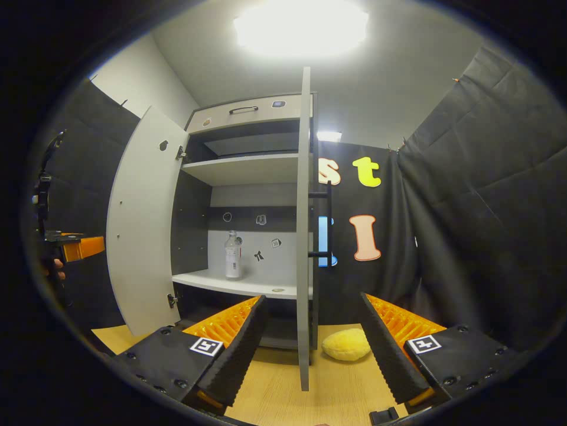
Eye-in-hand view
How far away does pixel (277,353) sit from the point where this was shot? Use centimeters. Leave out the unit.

53

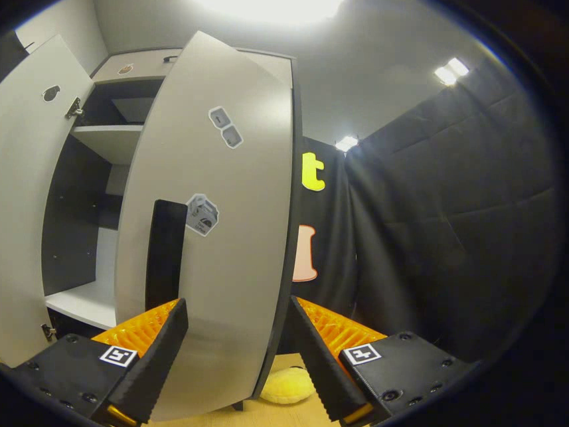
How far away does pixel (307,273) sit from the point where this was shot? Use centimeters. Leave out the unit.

96

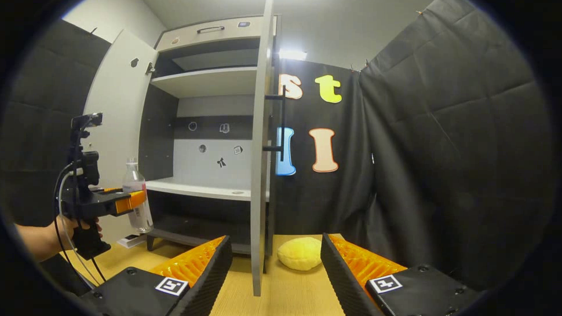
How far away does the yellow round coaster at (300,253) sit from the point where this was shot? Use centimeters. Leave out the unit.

59

